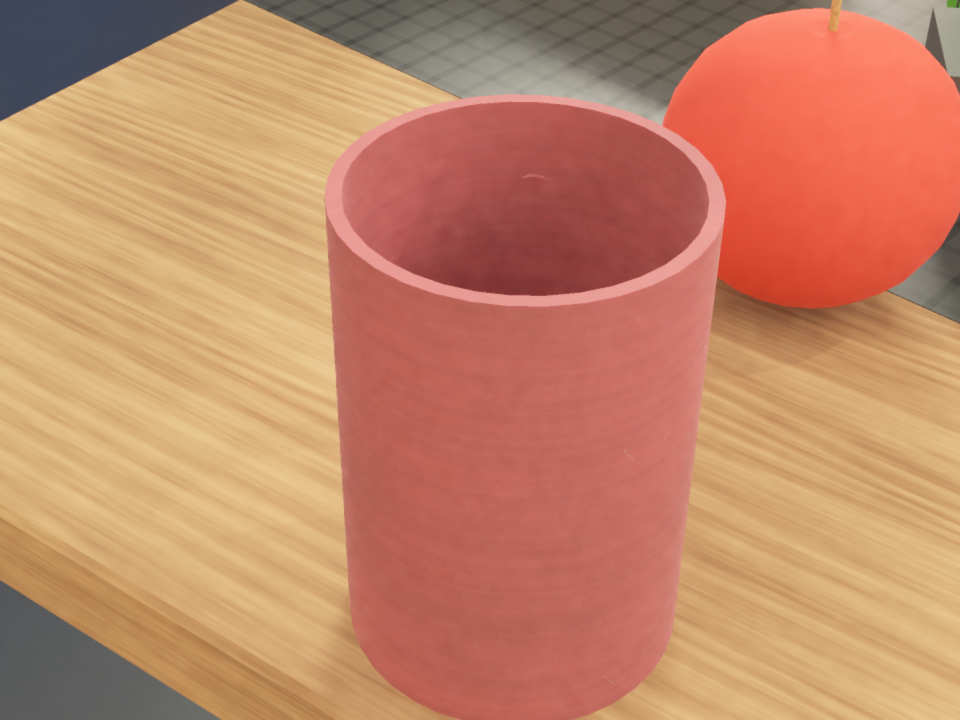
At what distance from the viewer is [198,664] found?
34.8 cm

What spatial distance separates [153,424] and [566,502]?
15.1 centimetres

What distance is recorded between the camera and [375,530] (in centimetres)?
30.3

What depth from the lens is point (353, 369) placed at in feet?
0.93

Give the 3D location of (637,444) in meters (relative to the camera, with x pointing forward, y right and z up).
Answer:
(0.280, 0.029, -0.015)

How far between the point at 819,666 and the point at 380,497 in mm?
107

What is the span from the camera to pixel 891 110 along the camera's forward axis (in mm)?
387

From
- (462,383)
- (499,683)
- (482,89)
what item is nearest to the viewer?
(462,383)

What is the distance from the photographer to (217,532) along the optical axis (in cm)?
36.4

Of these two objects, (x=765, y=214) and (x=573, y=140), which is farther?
(x=765, y=214)

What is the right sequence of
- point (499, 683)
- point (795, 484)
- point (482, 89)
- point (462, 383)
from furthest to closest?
point (482, 89)
point (795, 484)
point (499, 683)
point (462, 383)

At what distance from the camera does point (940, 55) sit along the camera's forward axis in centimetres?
46.9

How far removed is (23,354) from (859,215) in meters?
0.22

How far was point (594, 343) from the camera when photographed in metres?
0.26

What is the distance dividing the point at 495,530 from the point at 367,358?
40 mm

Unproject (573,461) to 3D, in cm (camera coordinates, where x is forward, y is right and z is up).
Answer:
(27.6, 1.7, -1.8)

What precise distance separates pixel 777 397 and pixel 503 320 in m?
0.17

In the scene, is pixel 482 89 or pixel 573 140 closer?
pixel 573 140

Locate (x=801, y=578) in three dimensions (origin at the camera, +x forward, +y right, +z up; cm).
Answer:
(35.4, 7.4, -5.0)

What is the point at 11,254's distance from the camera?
1.494 feet

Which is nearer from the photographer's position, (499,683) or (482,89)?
(499,683)

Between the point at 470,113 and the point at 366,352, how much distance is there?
0.06 meters

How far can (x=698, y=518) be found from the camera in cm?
36.9
